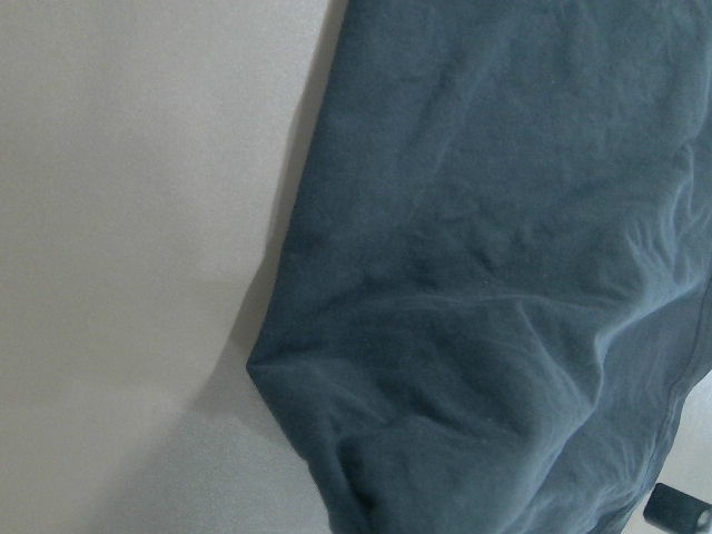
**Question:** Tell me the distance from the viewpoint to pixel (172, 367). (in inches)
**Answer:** 7 in.

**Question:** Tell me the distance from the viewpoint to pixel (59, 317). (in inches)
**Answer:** 6 in.

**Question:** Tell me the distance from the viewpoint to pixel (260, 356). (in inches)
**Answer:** 8 in.

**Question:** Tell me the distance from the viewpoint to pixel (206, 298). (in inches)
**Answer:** 7 in.

